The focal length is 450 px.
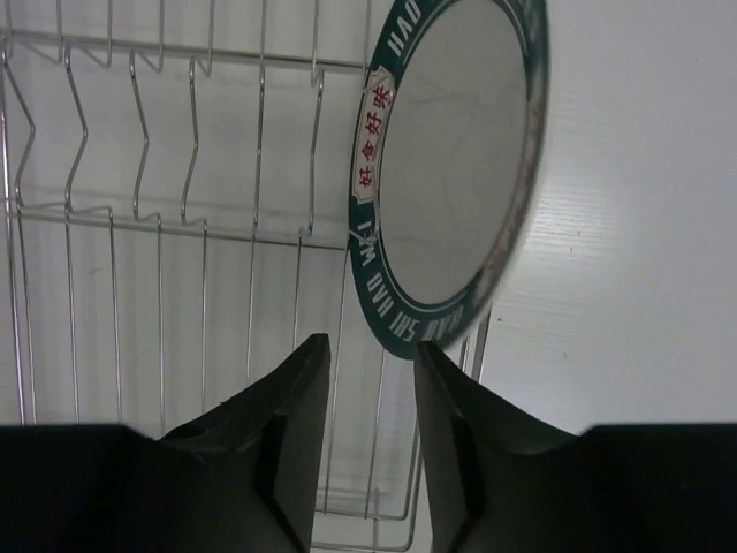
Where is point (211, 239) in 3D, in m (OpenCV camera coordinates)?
(-0.114, -0.030, 0.310)

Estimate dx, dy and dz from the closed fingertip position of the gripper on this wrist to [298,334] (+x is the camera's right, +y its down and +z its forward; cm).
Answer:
(-5.3, 1.6, 17.3)

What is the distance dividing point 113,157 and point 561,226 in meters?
0.30

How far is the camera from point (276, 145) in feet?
0.97

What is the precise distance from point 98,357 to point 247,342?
0.11 meters

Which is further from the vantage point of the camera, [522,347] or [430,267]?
[522,347]

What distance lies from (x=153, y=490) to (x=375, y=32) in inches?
11.68

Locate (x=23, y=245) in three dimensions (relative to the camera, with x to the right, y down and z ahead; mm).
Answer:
(-248, -25, 315)

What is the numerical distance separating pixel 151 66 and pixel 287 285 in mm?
164

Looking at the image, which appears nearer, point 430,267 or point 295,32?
point 430,267

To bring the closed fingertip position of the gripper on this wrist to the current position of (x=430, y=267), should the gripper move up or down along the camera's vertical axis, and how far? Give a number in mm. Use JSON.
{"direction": "up", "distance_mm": 28}

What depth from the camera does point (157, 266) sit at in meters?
0.32

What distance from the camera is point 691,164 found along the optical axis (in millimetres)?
291

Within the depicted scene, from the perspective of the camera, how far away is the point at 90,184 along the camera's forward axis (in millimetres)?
304

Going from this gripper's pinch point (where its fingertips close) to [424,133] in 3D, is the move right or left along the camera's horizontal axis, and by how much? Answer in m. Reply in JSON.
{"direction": "right", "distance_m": 0.024}

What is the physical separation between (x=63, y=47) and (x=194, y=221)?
0.442ft

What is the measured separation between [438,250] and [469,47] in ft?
0.26

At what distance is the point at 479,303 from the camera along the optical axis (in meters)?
0.16

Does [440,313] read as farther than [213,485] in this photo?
Yes

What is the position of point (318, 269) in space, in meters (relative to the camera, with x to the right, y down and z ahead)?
(-0.040, -0.009, 0.312)

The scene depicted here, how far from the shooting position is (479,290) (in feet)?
0.52

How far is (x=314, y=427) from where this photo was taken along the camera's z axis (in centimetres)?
12.2

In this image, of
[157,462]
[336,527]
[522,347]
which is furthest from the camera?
[336,527]

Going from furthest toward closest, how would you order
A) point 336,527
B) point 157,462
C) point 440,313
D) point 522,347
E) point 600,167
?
1. point 336,527
2. point 522,347
3. point 600,167
4. point 440,313
5. point 157,462

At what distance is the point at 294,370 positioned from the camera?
11.0 cm

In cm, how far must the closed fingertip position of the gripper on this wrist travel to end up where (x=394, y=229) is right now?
9.6

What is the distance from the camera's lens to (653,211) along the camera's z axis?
0.30 metres
